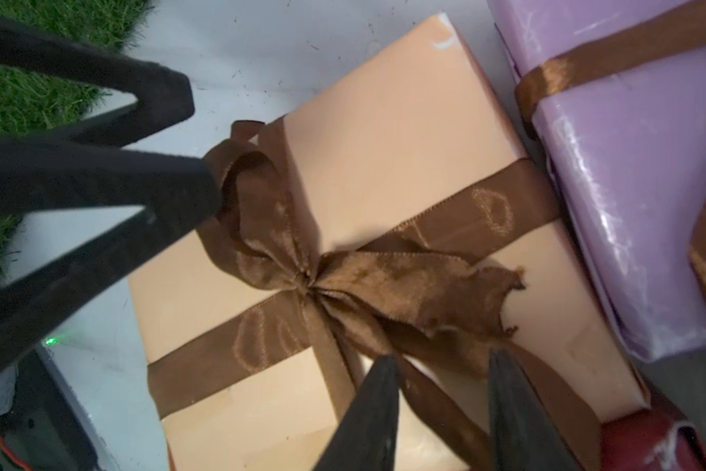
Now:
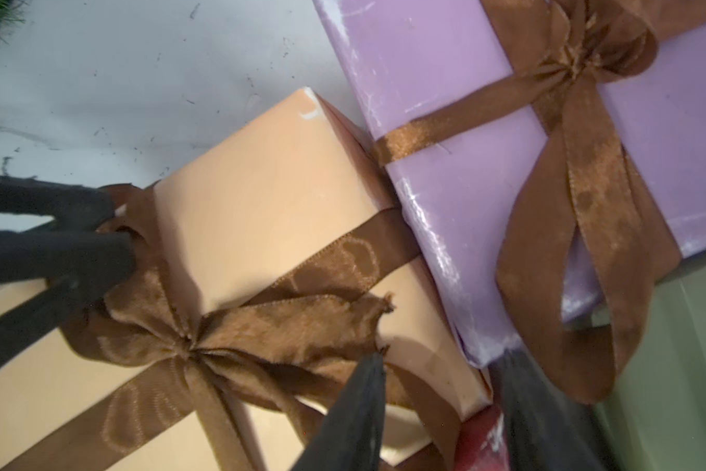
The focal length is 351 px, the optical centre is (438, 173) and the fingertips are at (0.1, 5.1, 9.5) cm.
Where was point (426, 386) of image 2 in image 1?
[556, 376]
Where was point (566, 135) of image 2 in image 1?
out of view
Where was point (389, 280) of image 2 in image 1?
[525, 241]
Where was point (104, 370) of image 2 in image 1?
[238, 287]
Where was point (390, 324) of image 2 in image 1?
[520, 302]
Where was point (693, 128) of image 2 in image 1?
out of view
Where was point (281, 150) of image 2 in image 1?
[412, 84]
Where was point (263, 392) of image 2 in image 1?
[375, 345]
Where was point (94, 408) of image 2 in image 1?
[228, 324]
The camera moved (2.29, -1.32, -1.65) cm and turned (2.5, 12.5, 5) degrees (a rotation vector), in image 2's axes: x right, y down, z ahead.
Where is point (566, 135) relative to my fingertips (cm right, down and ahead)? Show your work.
Match in image 1: out of view, so can't triangulate
Depth by eye ≈ 10.7 cm
Right of the camera = (x − centre x) × depth / focal length = (566 − 438) × 10.7 / 351 = 3.9 cm
Down from the camera = (y − centre y) × depth / focal length = (135 − 173) × 10.7 / 351 = -1.2 cm
Offset = (right, down, depth) − fingertips = (3.9, -1.2, 10.7) − (0.1, 5.1, 9.5) = (3.8, -6.3, 1.2) cm
Between the fingers? no
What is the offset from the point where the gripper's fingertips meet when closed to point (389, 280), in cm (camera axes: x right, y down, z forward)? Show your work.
Match in image 1: (525, 241)
Lens distortion: small
Corrected for the turn = (525, 241) rotated by (-2.5, -12.5, -5) degrees = (453, 250)
Disparity in x = 453 − 389 = 64 px
Pixels from centre = 453 − 438 = 15 px
Depth = (focal length × move right − pixels from centre × move ahead) / disparity = (351 × 2.29 − 15 × (-1.65)) / 64 = (803.79 − (-24.75)) / 64 = 828.54 / 64 = 12.9 cm
Right of the camera ≈ -1.8 cm
Down from the camera ≈ 3.7 cm
Offset = (right, down, depth) − fingertips = (-1.8, 3.7, 12.9) − (0.1, 5.1, 9.5) = (-1.9, -1.4, 3.4) cm
Between the fingers? no
